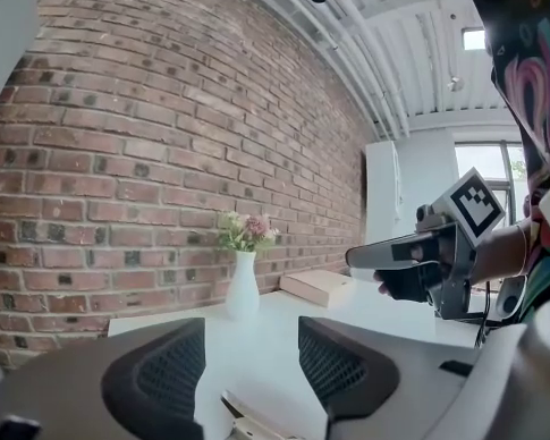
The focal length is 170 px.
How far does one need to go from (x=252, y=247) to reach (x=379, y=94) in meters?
2.480

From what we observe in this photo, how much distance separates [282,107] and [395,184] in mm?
1236

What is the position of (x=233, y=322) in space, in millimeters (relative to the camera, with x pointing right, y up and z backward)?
(-117, -298, -433)

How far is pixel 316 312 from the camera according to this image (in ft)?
1.819

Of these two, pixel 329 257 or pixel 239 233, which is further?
pixel 329 257

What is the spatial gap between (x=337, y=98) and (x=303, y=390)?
1.887 m

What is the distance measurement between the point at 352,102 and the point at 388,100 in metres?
0.709

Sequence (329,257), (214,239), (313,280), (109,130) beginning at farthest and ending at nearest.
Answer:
(329,257) > (313,280) > (214,239) > (109,130)

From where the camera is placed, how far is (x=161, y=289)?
40.9cm

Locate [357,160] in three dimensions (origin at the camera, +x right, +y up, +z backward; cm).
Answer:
(84.1, 60.7, -164.8)

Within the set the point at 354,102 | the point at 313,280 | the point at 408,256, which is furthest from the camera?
the point at 354,102

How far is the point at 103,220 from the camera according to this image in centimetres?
30.7

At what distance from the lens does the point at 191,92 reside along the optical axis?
1.542 feet

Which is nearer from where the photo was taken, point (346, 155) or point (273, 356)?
point (273, 356)

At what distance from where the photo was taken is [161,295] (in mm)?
407

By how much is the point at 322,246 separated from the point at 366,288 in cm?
36.8

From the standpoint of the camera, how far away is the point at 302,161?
915 mm

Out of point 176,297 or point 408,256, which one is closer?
point 408,256

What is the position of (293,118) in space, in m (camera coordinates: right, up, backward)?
(0.106, 0.549, -0.868)

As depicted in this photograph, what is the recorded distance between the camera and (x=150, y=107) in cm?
38.0

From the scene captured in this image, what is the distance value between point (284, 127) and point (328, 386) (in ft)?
3.038

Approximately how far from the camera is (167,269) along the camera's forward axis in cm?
42.5

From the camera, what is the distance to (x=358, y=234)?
1.658 m
